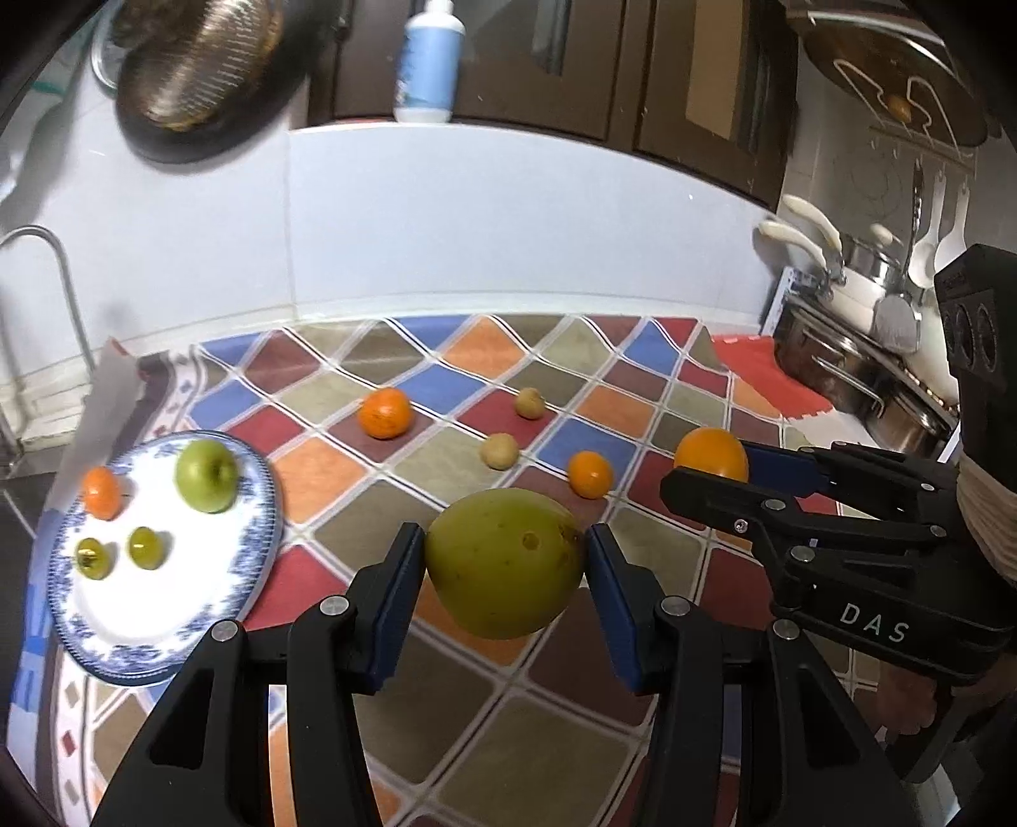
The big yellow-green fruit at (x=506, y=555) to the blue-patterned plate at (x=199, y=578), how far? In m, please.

0.207

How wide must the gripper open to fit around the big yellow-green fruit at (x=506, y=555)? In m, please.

0.047

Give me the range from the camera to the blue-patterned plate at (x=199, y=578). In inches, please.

6.7

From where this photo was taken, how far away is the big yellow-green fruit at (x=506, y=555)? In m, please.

0.100

